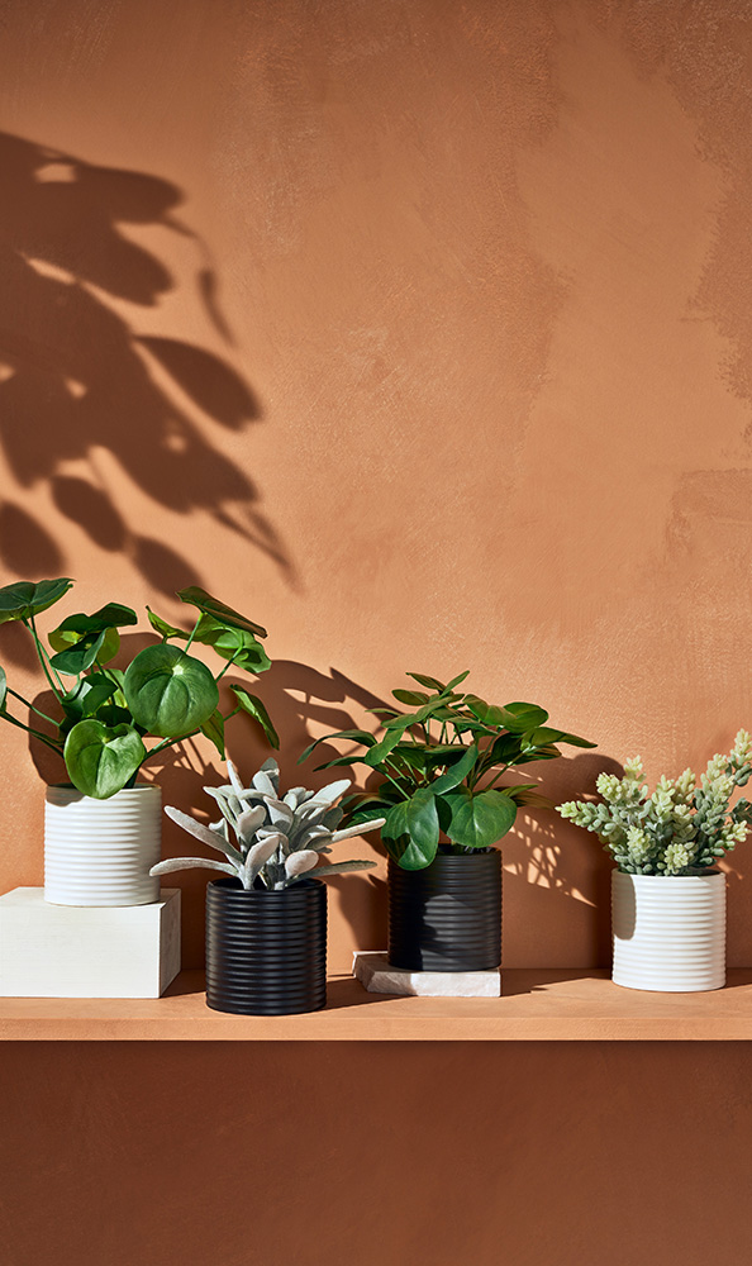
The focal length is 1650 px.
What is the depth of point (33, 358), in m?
1.645
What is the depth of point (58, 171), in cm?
165.0
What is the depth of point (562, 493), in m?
1.671
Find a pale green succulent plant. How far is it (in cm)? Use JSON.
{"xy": [271, 831], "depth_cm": 144.2}
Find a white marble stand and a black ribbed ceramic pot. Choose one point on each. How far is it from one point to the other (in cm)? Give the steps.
White marble stand: at (423, 980), depth ≈ 148.9 cm
Black ribbed ceramic pot: at (266, 948), depth ≈ 142.1 cm
Gap in the image plane ≈ 14.4 cm
Depth gap = 148.9 - 142.1 = 6.8 cm
Straight-line distance = sqrt(gap in the image plane^2 + depth gap^2) = sqrt(14.4^2 + 6.8^2) = 15.9 cm
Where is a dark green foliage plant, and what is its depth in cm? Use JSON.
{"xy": [447, 769], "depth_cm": 154.6}
